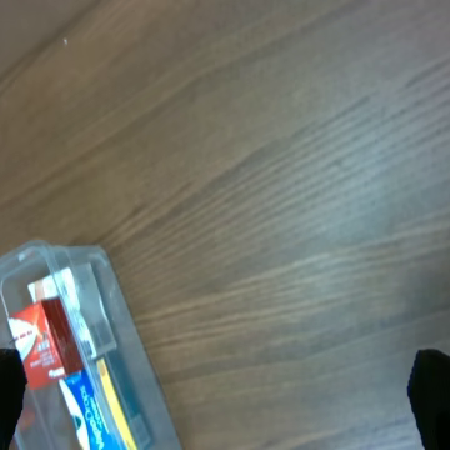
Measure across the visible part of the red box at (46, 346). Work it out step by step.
Actual span: about 8.8 cm
Edge pixels: (32, 304), (57, 379)
Apparent span = sqrt((57 - 32)^2 + (379 - 304)^2) = 79 px
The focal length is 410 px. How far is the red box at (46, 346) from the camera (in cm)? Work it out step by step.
Depth = focal length * actual span / apparent span = 410 * 8.8 / 79 = 45.7 cm
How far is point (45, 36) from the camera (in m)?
0.53
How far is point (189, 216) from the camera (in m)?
0.45
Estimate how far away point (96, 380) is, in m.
0.44
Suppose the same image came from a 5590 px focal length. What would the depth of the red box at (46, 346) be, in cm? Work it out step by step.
Depth = focal length * actual span / apparent span = 5590 * 8.8 / 79 = 622.7 cm
